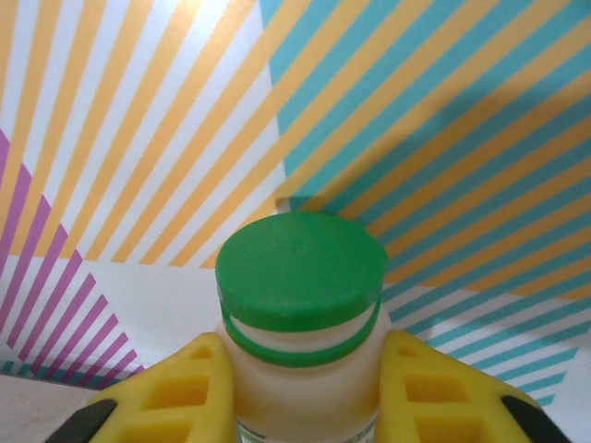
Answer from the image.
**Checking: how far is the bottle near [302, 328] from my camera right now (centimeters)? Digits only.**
6.5

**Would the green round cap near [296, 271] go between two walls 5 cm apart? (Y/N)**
Y

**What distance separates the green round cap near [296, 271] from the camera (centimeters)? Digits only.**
7.1

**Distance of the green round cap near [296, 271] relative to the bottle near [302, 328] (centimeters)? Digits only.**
1.1

